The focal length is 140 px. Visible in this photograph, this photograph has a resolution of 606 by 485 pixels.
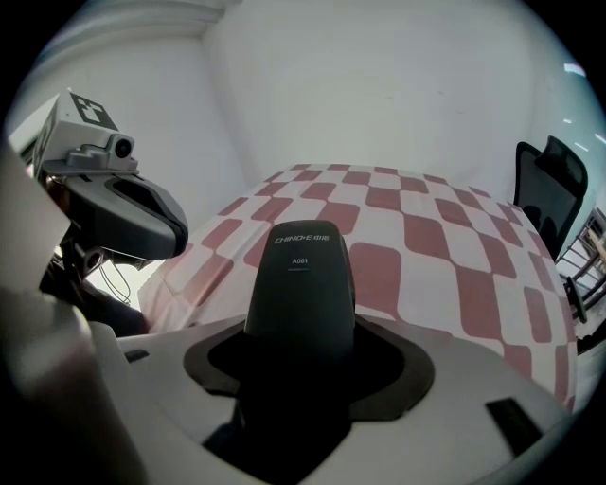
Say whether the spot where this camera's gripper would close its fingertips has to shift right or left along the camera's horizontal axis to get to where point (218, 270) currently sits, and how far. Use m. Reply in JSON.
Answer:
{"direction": "left", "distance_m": 0.121}

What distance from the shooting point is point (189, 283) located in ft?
0.594

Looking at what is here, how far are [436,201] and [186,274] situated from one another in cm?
47.7

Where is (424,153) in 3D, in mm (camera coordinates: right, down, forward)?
(693, -510, 602)

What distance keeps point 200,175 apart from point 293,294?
1.359m

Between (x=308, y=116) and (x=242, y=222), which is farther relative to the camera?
(x=308, y=116)

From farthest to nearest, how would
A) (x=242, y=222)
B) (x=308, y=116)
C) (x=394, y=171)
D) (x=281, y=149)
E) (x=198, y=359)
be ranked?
(x=281, y=149), (x=308, y=116), (x=394, y=171), (x=242, y=222), (x=198, y=359)

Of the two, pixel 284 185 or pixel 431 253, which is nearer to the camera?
pixel 431 253

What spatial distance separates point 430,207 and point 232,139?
1518mm

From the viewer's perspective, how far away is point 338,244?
0.098 metres

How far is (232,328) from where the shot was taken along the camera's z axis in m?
0.071

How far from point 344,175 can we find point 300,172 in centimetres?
14.3

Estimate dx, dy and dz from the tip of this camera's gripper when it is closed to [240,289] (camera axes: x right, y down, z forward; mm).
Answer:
(-71, 5, 56)

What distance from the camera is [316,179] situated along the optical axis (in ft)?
1.172

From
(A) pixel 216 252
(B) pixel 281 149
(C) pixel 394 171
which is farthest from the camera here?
(B) pixel 281 149

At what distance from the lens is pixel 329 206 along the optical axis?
0.253 m

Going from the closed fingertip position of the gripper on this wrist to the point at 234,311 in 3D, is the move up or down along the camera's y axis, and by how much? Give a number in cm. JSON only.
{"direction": "down", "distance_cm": 2.5}

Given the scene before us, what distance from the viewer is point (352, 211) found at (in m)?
0.232

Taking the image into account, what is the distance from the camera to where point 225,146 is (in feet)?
3.476

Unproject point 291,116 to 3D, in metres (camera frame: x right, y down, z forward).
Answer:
(-0.090, -0.843, 0.771)

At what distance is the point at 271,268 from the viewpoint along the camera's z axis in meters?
0.091

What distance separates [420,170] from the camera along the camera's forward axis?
26.70 inches

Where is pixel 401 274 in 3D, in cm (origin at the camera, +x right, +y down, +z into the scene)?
(10.8, 3.6, 14.0)

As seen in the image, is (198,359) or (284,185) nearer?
(198,359)

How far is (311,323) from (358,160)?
1.009 m

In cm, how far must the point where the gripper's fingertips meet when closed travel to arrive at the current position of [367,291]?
7.7

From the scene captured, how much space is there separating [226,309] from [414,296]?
205mm
